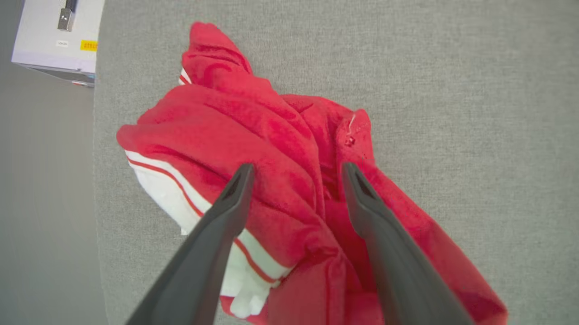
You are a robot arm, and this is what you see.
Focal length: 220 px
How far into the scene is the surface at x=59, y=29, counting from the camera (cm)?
It's roughly 40.8 centimeters from the lens.
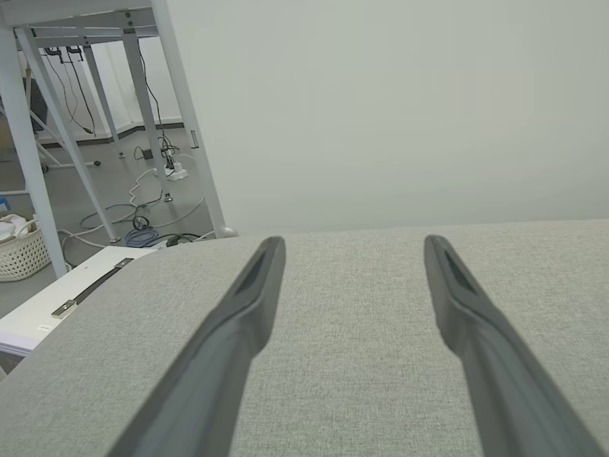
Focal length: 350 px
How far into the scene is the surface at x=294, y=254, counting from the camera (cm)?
It's roughly 42.4 centimeters from the lens.
